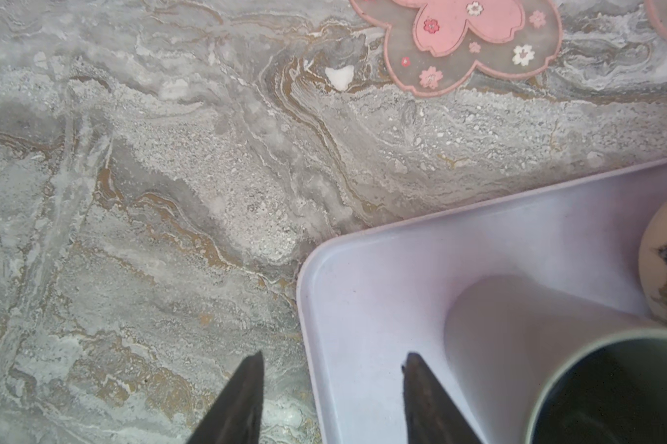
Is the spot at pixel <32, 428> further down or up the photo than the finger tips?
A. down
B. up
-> A
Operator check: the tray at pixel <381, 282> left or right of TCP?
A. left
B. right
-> B
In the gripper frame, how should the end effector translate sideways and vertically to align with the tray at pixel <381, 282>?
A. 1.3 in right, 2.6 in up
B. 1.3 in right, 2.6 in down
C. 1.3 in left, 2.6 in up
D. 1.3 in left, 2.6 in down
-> B
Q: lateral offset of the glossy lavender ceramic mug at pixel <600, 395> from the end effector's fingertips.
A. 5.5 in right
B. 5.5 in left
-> A
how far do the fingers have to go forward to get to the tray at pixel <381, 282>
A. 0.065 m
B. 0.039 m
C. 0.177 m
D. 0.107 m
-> D
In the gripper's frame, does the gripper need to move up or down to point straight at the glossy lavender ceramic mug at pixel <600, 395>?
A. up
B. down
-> B
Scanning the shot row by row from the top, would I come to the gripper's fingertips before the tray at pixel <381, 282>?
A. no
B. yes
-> A
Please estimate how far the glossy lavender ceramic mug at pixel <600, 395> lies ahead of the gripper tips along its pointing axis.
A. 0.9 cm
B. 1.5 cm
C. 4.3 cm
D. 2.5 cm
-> C
